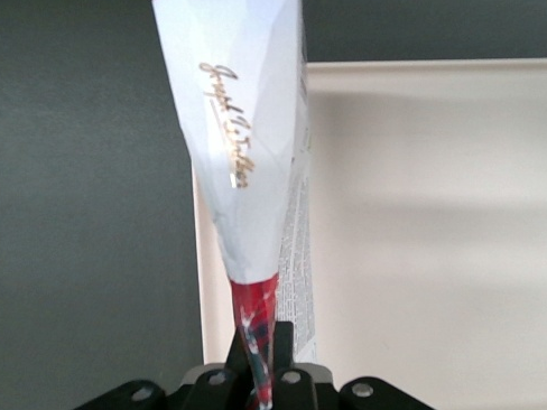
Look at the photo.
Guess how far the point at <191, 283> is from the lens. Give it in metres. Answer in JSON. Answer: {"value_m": 0.315}
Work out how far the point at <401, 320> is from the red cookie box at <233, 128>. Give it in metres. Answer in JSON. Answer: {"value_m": 0.260}
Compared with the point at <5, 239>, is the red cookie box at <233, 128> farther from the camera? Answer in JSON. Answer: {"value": false}
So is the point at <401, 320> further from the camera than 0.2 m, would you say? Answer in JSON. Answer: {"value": true}
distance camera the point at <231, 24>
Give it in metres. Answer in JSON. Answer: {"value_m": 0.100}
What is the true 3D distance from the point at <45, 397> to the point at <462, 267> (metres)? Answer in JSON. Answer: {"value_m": 0.319}
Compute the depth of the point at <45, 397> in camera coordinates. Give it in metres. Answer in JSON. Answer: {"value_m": 0.323}
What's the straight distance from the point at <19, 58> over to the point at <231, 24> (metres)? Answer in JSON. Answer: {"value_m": 0.263}
